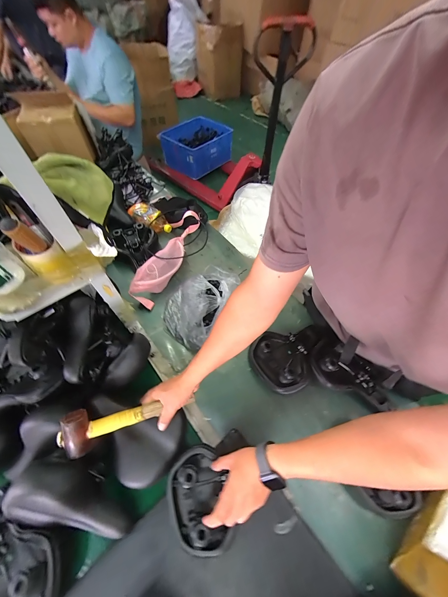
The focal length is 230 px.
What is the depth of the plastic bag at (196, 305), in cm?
77.3
